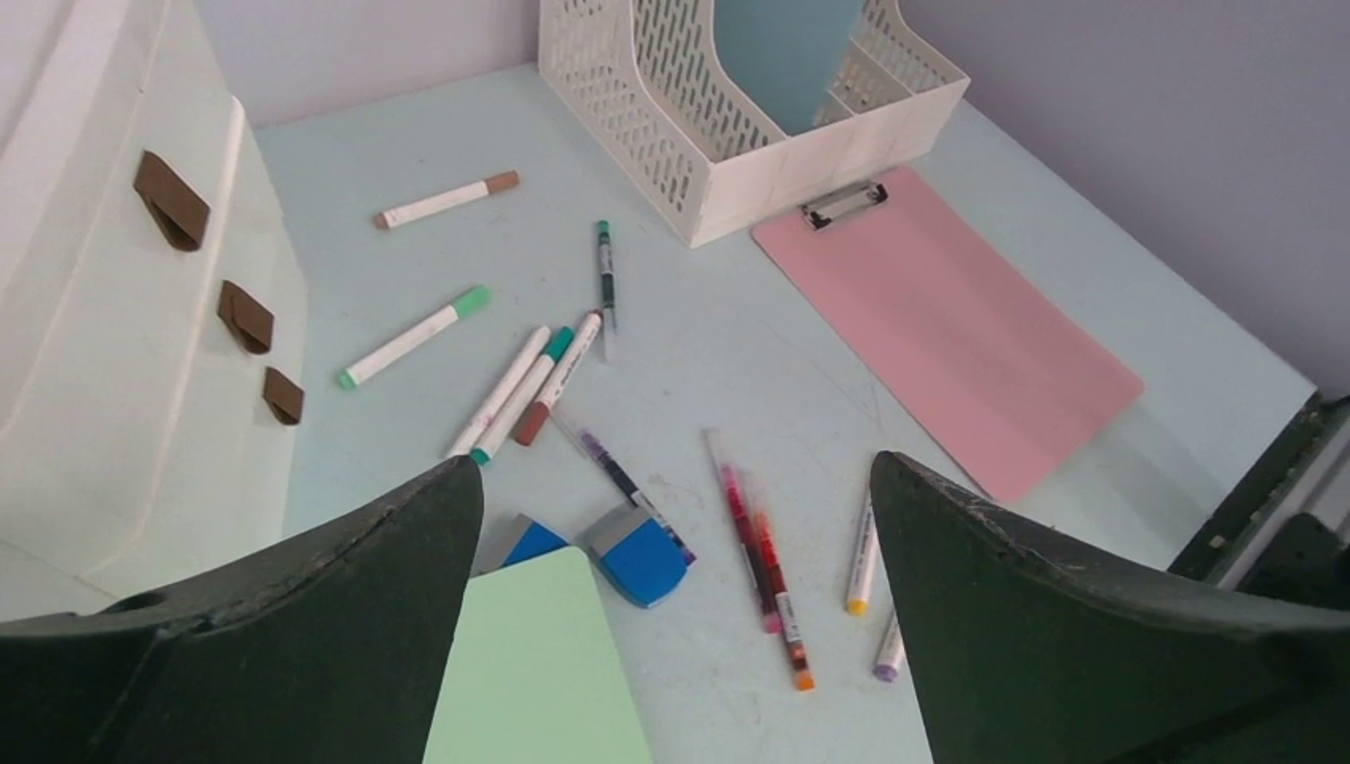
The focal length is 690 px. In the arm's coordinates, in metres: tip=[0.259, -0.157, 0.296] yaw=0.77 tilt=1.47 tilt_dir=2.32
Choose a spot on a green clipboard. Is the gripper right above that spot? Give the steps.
Green clipboard: at (537, 699)
Going straight down, the gripper lands at: (584, 687)
Error right in the image ≈ -0.025 m
Error up in the image ≈ -0.007 m
Image right, in the arm's axes = (cos(yaw), sin(yaw)) = (cos(0.77), sin(0.77)) = (0.718, 0.696)
Image up, in the arm's axes = (-sin(yaw), cos(yaw)) = (-0.696, 0.718)
Move = error right × image right + error up × image up = -0.025 × (0.718, 0.696) + (-0.007) × (-0.696, 0.718) = (-0.013, -0.022) m
New position = tip + move = (0.259, -0.157) + (-0.013, -0.022) = (0.246, -0.179) m
Distance to move = √((-0.013)² + (-0.022)²) = 0.026 m
Lined up (within 0.02 m)? 0.026 ≥ 0.02, so no
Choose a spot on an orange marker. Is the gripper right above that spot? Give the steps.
Orange marker: at (795, 643)
Going straight down, the gripper lands at: (584, 687)
Error right in the image ≈ 0.128 m
Error up in the image ≈ 0.030 m
Image right, in the arm's axes = (cos(yaw), sin(yaw)) = (cos(0.77), sin(0.77)) = (0.718, 0.696)
Image up, in the arm's axes = (-sin(yaw), cos(yaw)) = (-0.696, 0.718)
Move = error right × image right + error up × image up = 0.128 × (0.718, 0.696) + 0.030 × (-0.696, 0.718) = (0.071, 0.111) m
New position = tip + move = (0.259, -0.157) + (0.071, 0.111) = (0.330, -0.046) m
Distance to move = √(0.071² + 0.111²) = 0.132 m
Lined up (within 0.02 m)? 0.132 ≥ 0.02, so no
